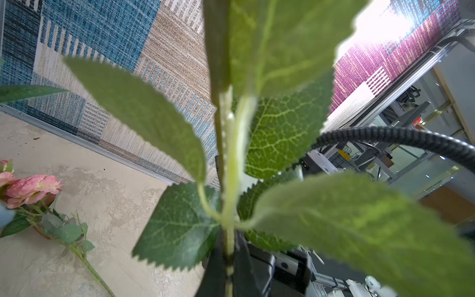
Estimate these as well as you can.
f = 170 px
> How far must you still advance to be level with the flower stem at (73, 248)?
134 millimetres
> how much to nudge the hand left or right for the flower stem at (73, 248)
296 millimetres left
